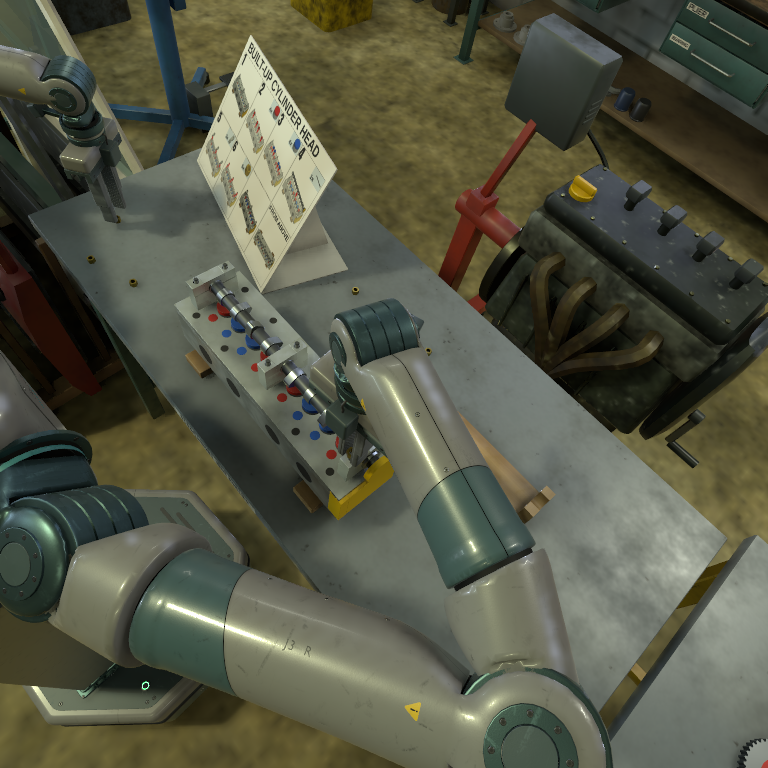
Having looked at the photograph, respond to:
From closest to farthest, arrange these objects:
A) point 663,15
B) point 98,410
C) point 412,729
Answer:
point 412,729, point 98,410, point 663,15

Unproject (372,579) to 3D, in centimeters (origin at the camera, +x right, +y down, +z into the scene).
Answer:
(-1.8, 30.3, 84.8)

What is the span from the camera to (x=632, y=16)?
121.84 inches

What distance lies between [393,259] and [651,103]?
229.7 cm

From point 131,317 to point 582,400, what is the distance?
1.084 m

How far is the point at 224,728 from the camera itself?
145.5cm

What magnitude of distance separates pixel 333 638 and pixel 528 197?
105.29 inches

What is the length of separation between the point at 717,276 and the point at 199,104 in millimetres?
2335

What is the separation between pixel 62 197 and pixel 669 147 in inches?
105.30

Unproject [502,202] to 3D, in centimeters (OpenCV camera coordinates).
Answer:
(57.9, -88.6, 267.2)

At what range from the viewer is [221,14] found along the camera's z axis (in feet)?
10.489

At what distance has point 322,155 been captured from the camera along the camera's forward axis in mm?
946

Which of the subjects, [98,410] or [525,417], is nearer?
[525,417]

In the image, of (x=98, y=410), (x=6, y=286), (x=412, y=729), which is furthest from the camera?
(x=98, y=410)

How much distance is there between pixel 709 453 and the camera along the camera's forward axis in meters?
2.089

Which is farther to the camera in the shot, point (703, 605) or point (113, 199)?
point (113, 199)

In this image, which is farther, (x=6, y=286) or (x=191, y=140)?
(x=191, y=140)

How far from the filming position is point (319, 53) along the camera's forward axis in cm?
312.2

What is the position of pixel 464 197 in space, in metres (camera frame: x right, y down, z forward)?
(0.220, -0.510, 1.497)

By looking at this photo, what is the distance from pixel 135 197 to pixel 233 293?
0.484 metres

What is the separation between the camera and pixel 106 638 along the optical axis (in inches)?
16.96

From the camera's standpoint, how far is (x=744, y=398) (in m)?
2.246

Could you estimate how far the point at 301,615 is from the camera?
41.9 centimetres
